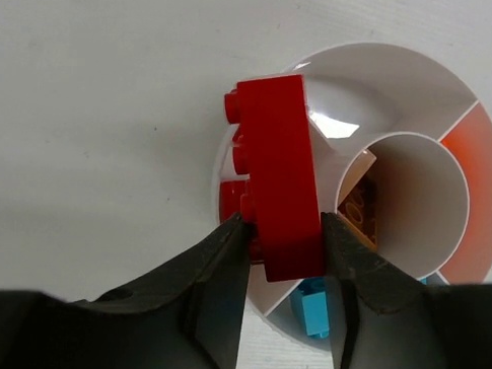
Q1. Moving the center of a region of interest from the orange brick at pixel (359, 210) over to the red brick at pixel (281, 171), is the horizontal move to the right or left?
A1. left

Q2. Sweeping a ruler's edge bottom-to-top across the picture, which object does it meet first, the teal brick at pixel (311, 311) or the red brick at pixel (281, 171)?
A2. the teal brick

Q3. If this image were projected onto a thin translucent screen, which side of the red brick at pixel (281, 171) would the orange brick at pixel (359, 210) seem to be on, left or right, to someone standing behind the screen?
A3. left

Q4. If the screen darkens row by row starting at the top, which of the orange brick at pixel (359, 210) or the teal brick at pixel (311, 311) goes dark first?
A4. the orange brick

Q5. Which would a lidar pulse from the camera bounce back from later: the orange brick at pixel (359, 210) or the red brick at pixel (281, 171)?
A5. the orange brick

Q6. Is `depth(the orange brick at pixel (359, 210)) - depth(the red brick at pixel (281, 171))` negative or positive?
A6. positive

